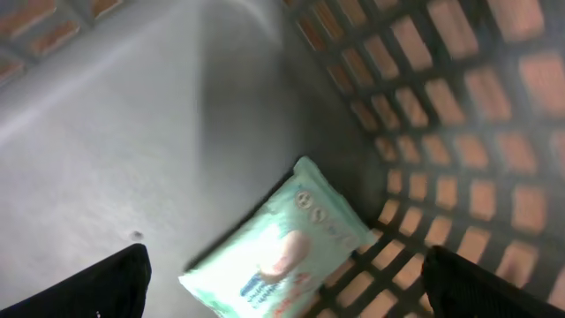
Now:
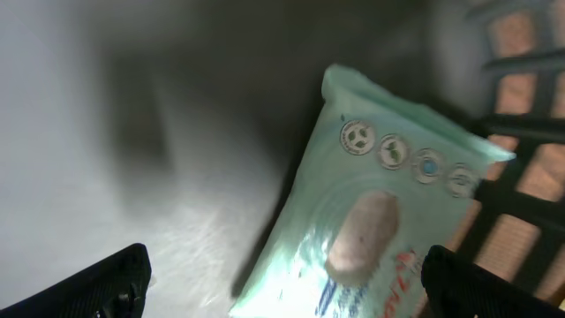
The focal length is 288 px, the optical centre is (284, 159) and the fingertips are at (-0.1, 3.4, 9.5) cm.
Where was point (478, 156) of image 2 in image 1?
[359, 235]
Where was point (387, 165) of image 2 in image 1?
[313, 220]
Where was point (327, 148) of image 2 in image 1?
[286, 198]
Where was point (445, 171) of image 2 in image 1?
[340, 236]
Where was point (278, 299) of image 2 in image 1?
[218, 277]
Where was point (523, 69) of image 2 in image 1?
[395, 201]
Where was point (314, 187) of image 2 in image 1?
[270, 216]
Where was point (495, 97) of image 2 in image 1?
[381, 210]
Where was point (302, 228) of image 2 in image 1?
[253, 237]
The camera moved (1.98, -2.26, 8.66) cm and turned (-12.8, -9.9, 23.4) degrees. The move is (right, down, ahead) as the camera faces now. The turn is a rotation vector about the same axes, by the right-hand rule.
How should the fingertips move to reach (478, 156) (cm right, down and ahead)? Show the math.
In image 1: (359, 235)
Lens distortion: small
Without the rotation = (359, 235) rotated by (12.8, 9.9, -23.4) degrees = (424, 126)
Parallax in x = 424 - 478 = -54 px
Pixels from centre = 424 - 284 = 140 px
Depth = (focal length * move right - pixels from centre * move ahead) / parallax = (288 * 1.98 - 140 * 8.66) / (-54) = (570.24 - 1212.4) / (-54) = -642.16 / (-54) = 11.9 cm
Right of the camera = (x - centre x) * depth / focal length = (478 - 284) * 11.9 / 288 = 8.0 cm
Down from the camera = (y - centre y) * depth / focal length = (156 - 159) * 11.9 / 288 = -0.1 cm
Offset = (right, down, depth) - fingertips = (8.0, -0.1, 11.9) - (-0.1, 3.4, 9.5) = (8.1, -3.5, 2.4) cm
Between the fingers? no
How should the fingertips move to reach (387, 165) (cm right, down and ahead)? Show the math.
In image 1: (313, 220)
Lens distortion: small
Without the rotation = (313, 220) rotated by (12.8, 9.9, -23.4) degrees = (372, 130)
Parallax in y = 130 - 165 = -35 px
Pixels from centre = 130 - 159 = -29 px
Depth = (focal length * move down - pixels from centre * move ahead) / parallax = (288 * (-2.26) - (-29) * 8.66) / (-35) = (-650.88 - (-251.14)) / (-35) = -399.74 / (-35) = 11.4 cm
Right of the camera = (x - centre x) * depth / focal length = (387 - 284) * 11.4 / 288 = 4.1 cm
Down from the camera = (y - centre y) * depth / focal length = (165 - 159) * 11.4 / 288 = 0.2 cm
Offset = (right, down, depth) - fingertips = (4.1, 0.2, 11.4) - (-0.1, 3.4, 9.5) = (4.2, -3.2, 1.9) cm
Between the fingers? no
